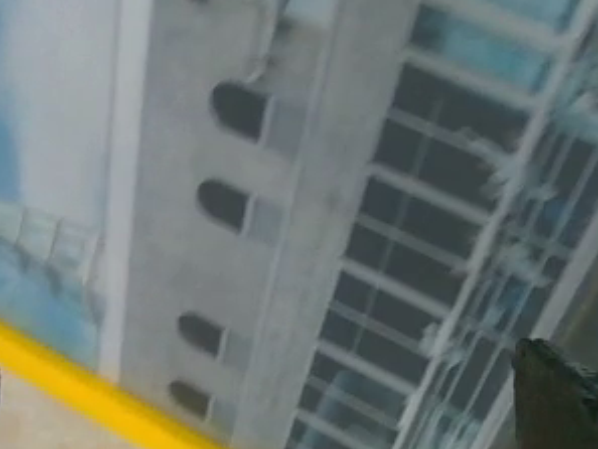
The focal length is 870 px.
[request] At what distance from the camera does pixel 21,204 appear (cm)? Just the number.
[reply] 31.6
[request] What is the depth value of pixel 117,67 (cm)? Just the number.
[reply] 26.1
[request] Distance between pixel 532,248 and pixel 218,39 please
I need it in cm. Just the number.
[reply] 10.2
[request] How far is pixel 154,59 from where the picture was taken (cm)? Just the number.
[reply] 25.3
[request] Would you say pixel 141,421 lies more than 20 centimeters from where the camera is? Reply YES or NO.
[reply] YES.
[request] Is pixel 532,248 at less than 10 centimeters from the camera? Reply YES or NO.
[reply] NO.
